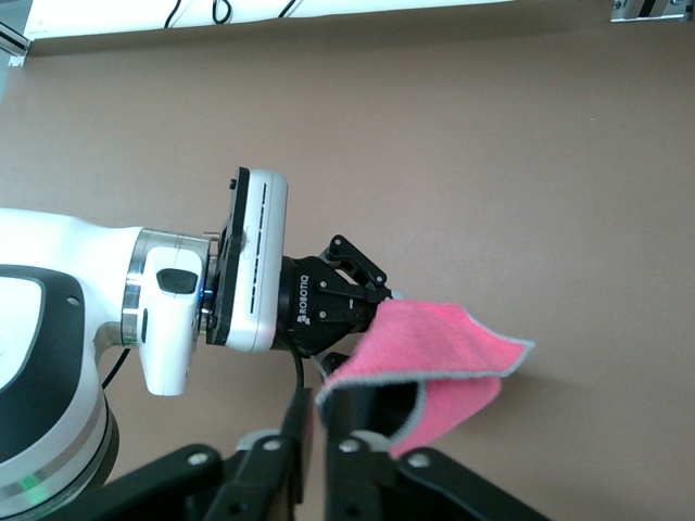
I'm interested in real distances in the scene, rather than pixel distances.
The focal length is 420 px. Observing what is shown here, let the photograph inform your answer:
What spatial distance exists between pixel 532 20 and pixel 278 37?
39.7cm

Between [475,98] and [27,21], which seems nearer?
[475,98]

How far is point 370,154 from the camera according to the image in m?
0.599

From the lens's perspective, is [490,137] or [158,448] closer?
[490,137]

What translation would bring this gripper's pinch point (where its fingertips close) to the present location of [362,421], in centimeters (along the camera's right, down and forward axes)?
(1.6, 0.4, 0.5)

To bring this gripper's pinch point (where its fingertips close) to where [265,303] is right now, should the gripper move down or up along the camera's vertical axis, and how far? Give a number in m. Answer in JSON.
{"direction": "up", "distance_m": 0.030}

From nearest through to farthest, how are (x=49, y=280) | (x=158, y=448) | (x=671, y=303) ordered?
(x=49, y=280)
(x=671, y=303)
(x=158, y=448)

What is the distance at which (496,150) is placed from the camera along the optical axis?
1.754ft

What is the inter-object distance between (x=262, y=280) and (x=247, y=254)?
0.022 meters

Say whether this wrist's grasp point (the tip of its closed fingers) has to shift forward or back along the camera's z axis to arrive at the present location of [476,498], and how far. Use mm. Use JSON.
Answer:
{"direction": "back", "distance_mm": 69}

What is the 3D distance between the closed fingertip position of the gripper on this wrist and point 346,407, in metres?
0.024

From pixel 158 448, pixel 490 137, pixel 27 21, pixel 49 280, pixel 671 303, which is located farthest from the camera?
pixel 27 21

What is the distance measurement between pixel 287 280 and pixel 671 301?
40.4cm

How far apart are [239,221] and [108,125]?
693mm

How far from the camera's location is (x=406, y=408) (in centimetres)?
22.6

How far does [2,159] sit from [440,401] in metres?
1.126

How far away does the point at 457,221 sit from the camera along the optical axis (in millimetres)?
536

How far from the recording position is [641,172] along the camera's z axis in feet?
1.541

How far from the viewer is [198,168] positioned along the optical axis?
0.713 m

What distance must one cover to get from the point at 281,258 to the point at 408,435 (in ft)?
0.519

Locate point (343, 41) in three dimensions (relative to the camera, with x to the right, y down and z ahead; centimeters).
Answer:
(-1.0, -34.4, 65.2)

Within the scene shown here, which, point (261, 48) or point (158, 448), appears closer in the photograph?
point (158, 448)

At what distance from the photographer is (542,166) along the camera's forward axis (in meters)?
0.510

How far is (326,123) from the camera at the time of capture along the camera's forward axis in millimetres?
637

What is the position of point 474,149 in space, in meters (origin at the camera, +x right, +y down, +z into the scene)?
(0.161, -0.147, 0.545)

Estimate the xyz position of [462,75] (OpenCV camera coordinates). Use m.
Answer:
(0.152, -0.255, 0.570)

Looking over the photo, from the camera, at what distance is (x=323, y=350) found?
337 mm
